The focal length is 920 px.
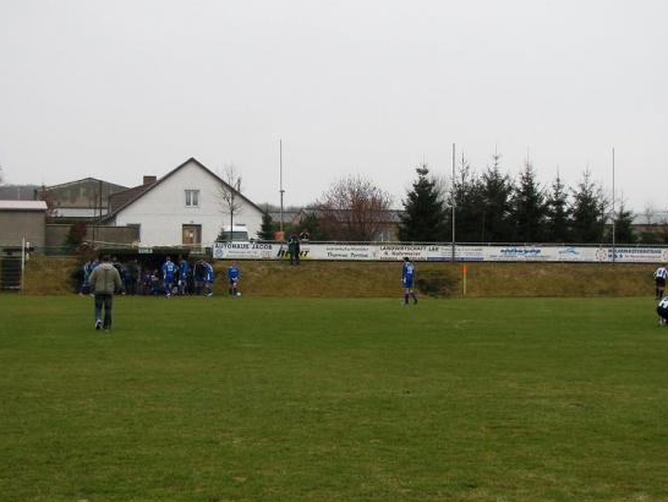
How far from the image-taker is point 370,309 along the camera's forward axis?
3327 cm

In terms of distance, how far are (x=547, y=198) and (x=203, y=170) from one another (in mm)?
27541

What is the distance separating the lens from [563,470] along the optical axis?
8477 millimetres

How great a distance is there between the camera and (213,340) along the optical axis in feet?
66.8

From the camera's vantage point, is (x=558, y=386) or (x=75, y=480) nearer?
(x=75, y=480)

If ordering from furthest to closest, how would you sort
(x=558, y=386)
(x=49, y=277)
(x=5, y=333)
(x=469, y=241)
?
1. (x=469, y=241)
2. (x=49, y=277)
3. (x=5, y=333)
4. (x=558, y=386)

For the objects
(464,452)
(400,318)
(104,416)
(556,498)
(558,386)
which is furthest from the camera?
(400,318)

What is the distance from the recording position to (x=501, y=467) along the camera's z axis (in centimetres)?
858

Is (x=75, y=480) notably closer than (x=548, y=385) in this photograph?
Yes

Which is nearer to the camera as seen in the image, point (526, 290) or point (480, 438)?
point (480, 438)

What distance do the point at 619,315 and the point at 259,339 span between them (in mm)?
14556

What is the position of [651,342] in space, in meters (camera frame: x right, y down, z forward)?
(7.14, 2.05, 20.60)

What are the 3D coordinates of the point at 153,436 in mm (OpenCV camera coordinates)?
(-1922, 1974, 9771)

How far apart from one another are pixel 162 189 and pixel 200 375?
61041 millimetres

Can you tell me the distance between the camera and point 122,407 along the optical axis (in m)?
11.6

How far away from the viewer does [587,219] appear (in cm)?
6902

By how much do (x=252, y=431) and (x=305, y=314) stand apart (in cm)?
1988

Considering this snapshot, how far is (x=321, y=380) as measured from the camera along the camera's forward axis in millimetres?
14105

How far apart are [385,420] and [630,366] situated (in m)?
7.08

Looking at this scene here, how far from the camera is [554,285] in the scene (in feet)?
171

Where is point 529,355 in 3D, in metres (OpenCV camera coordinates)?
(3.78, 2.03, 17.76)

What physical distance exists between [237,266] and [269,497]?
44467 millimetres

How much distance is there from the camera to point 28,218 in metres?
56.4
